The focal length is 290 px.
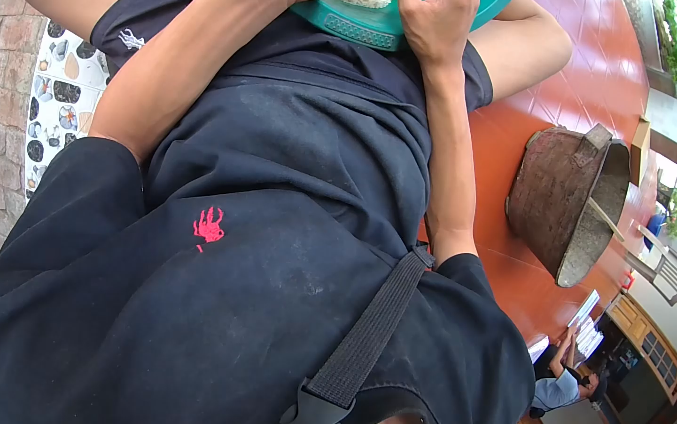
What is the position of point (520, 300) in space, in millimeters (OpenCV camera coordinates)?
(757, 362, 978)

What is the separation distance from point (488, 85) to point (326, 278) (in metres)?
0.323

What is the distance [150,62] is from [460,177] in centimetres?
33.7

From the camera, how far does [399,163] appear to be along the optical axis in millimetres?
249

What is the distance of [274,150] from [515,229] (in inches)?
25.24

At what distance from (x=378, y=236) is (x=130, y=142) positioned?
24.3 cm

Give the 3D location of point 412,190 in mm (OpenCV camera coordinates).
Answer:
(69, -20, 264)

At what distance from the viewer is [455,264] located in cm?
31.8

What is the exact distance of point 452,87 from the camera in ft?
0.833

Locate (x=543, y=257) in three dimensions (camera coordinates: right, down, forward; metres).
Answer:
(0.451, 0.103, 0.506)

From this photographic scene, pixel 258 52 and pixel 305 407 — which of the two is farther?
pixel 258 52

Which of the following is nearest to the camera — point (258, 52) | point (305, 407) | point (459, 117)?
point (305, 407)

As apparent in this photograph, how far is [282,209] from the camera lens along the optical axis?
202 millimetres

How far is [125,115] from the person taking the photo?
18.8 cm

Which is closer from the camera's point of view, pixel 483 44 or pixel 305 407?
pixel 305 407

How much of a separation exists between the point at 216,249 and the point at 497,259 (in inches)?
30.21

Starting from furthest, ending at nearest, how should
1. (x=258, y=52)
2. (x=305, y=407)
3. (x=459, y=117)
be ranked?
(x=459, y=117) → (x=258, y=52) → (x=305, y=407)

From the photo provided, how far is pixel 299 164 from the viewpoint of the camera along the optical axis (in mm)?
220

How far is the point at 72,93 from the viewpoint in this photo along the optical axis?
359mm

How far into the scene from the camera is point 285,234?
0.598 ft

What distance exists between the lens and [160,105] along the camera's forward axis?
0.650 feet

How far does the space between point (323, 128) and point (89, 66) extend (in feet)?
1.738
